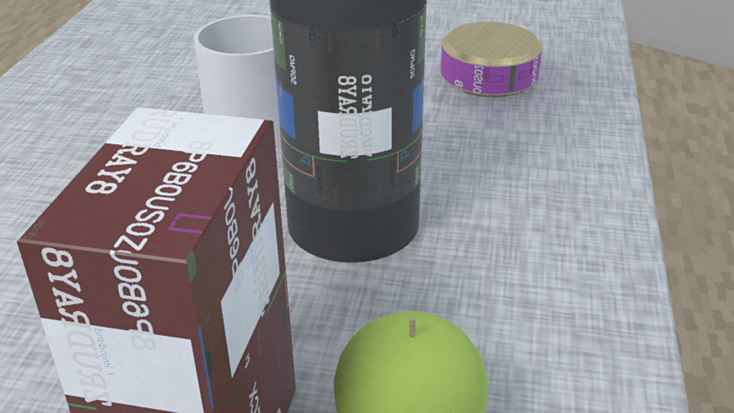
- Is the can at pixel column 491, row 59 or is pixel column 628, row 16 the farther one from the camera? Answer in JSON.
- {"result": "pixel column 628, row 16"}
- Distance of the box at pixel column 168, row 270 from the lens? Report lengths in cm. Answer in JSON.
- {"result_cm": 27.4}
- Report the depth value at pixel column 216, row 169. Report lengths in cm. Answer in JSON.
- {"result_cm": 31.5}
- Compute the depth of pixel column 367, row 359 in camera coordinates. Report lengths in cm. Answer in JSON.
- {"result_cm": 37.2}
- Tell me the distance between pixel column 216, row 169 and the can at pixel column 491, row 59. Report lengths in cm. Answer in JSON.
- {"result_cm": 41.4}
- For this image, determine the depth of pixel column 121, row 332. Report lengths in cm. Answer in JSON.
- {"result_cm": 29.6}
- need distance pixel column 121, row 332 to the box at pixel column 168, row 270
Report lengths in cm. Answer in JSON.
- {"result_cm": 3.9}
